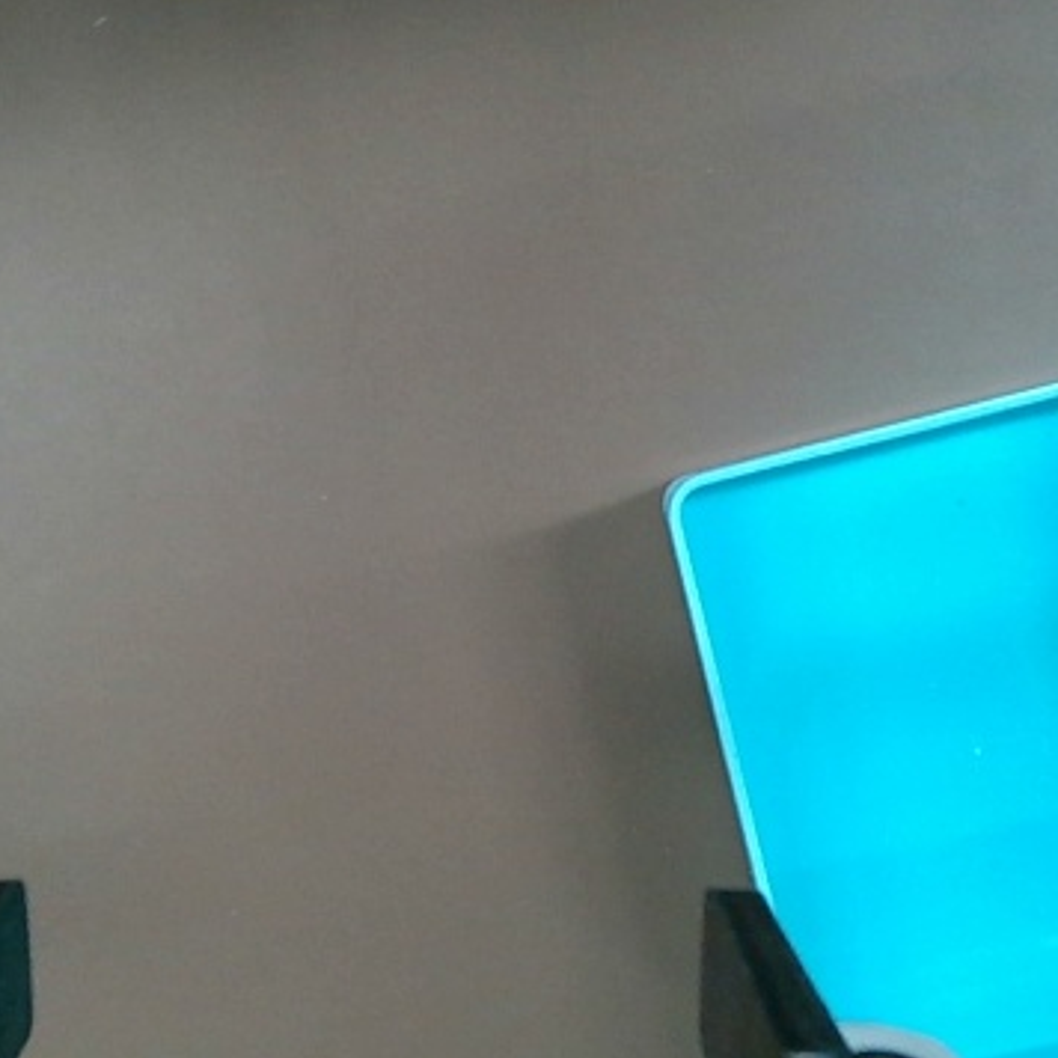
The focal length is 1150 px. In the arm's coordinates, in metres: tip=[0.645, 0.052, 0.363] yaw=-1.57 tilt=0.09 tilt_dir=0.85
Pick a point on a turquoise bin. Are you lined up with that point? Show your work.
Turquoise bin: pixel (982, 729)
Going straight down, the gripper lands at: (479, 581)
Gap right in the picture ≈ 0.229 m
Gap up in the picture ≈ -0.070 m
Picture right, in the arm's axes = (cos(yaw), sin(yaw)) = (cos(-1.57), sin(-1.57)) = (0.001, -1.000)
Picture up, in the arm's axes = (-sin(yaw), cos(yaw)) = (1.000, 0.001)
Move = gap right × picture right + gap up × picture up = 0.229 × (0.001, -1.000) + (-0.070) × (1.000, 0.001) = (-0.070, -0.229) m
Target = tip + move = (0.645, 0.052) + (-0.070, -0.229) = (0.575, -0.177) m
Length of the move = √((-0.070)² + (-0.229)²) = 0.239 m
Lined up (within 0.02 m)? 0.239 ≥ 0.02, so no
